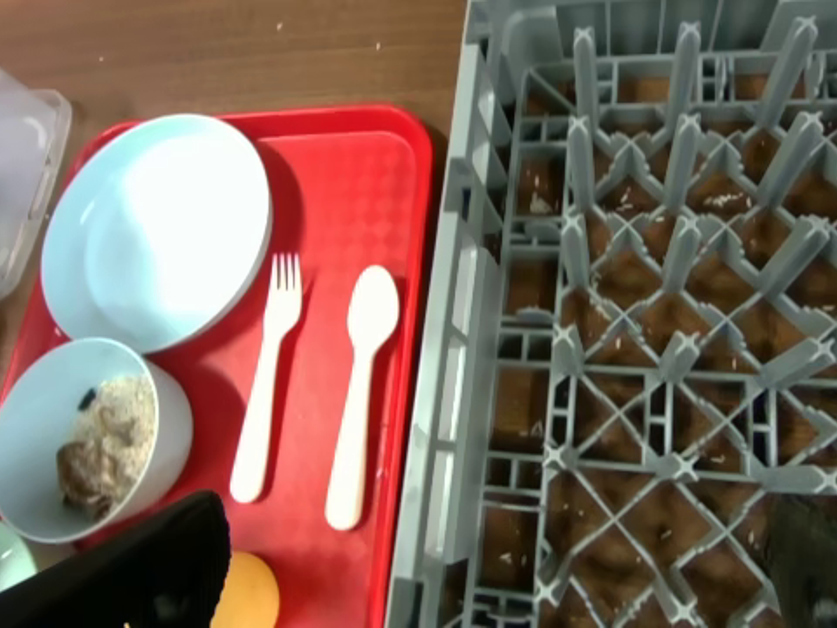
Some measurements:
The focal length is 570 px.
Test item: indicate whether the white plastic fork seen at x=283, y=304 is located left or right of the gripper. Left
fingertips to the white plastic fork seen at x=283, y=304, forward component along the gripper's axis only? Approx. 27.0 centimetres
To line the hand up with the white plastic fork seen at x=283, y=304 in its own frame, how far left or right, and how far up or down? 14.3 centimetres left, 7.9 centimetres down
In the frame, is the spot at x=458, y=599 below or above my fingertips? Below
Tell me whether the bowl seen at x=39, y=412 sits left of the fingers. Yes
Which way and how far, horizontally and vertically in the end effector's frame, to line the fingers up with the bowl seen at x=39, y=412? 29.2 centimetres left, 13.4 centimetres down
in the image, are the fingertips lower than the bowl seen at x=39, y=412 Yes
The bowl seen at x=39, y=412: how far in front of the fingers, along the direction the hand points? Approx. 22.3 centimetres
